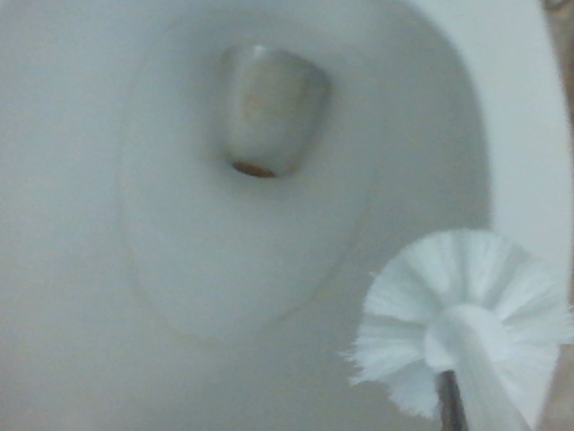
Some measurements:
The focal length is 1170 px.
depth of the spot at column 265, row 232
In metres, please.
About 0.733 m
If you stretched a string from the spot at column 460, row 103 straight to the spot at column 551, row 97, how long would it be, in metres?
About 0.047 m
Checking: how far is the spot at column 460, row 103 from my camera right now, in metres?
About 0.601 m
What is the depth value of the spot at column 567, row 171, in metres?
About 0.578 m
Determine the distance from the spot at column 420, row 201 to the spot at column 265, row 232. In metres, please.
About 0.122 m
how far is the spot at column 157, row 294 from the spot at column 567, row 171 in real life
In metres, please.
About 0.250 m
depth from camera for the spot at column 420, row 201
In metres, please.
About 0.649 m
